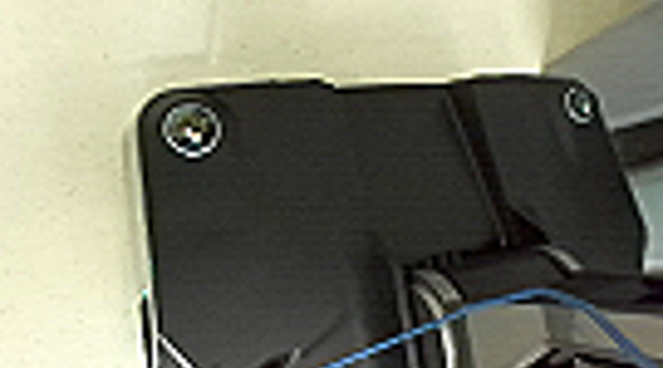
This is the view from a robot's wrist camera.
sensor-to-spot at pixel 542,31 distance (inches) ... 39.4
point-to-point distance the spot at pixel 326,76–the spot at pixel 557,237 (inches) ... 19.2
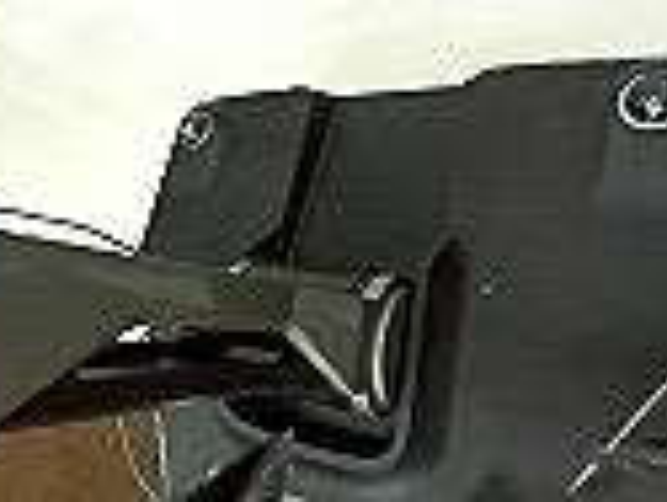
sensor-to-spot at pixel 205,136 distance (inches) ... 25.7
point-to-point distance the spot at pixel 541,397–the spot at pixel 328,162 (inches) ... 14.3
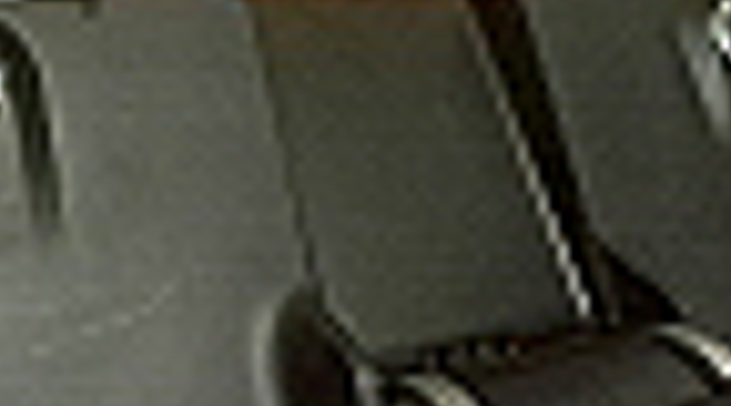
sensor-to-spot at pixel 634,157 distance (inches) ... 23.8
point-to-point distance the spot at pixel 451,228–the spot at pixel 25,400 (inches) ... 10.6
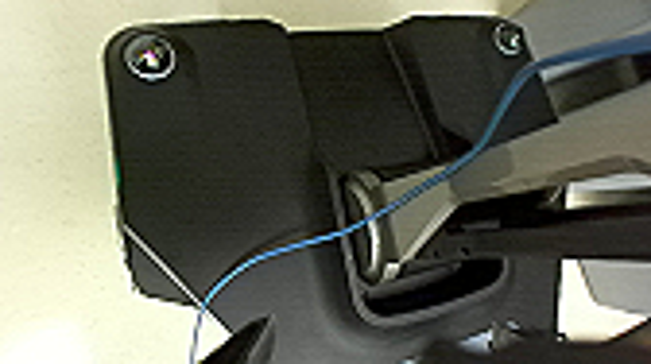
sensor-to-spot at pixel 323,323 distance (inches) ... 14.7
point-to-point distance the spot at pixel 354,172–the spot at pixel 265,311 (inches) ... 6.8
